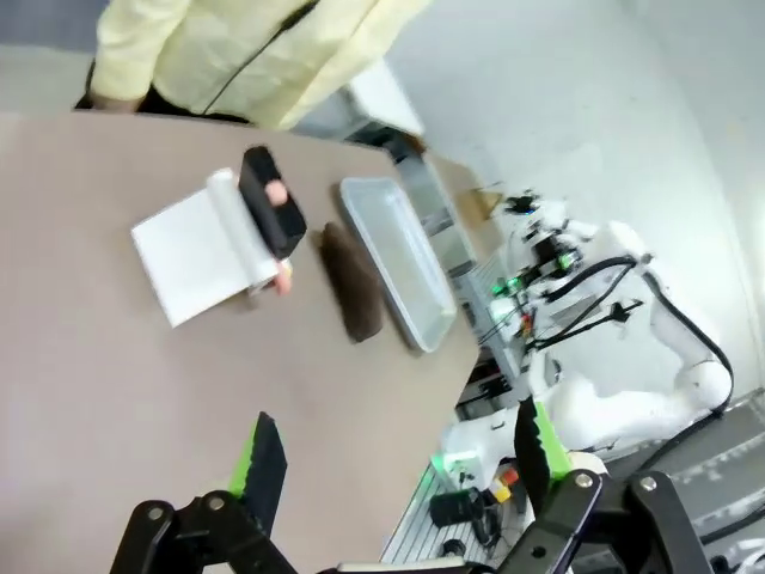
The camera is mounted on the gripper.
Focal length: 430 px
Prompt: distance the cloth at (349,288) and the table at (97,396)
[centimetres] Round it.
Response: approximately 40 cm

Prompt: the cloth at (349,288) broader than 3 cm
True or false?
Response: true

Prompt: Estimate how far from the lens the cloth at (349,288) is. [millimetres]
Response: approximately 623 mm

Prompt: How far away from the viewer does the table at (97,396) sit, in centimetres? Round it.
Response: approximately 27 cm

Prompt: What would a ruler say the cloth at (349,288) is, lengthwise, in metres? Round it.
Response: approximately 0.18 m

